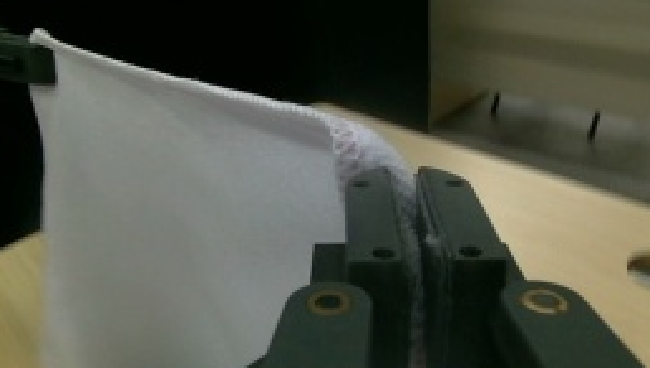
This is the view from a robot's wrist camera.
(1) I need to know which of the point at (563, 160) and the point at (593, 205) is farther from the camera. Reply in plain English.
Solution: The point at (563, 160) is further.
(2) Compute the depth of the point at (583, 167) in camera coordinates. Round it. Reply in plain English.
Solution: Its depth is about 1.8 metres.
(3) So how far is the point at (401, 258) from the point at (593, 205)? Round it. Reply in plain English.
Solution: Around 0.5 metres, point to point.
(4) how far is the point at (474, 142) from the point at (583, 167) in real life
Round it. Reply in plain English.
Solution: It's about 0.4 metres.
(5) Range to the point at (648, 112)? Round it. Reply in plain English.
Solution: I'd estimate 1.5 metres.
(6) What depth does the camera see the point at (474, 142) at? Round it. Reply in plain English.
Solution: Somewhere near 2.0 metres.
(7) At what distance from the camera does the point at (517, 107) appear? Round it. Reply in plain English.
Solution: Looks like 2.2 metres.
